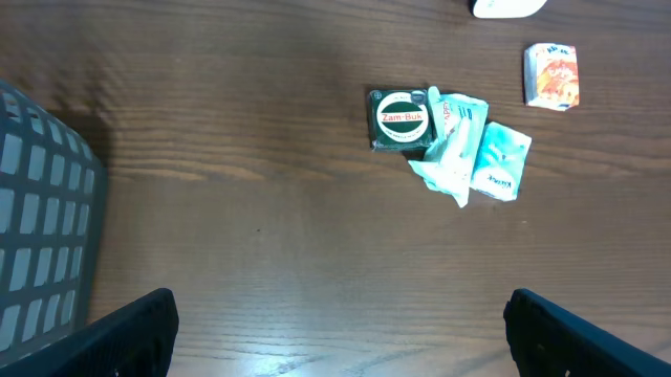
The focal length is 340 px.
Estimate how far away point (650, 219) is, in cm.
40.0
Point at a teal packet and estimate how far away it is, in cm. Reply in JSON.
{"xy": [504, 148], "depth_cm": 36.3}
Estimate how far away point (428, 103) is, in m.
0.366
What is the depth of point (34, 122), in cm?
22.5
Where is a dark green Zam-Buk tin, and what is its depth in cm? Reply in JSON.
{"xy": [402, 129], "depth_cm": 36.0}
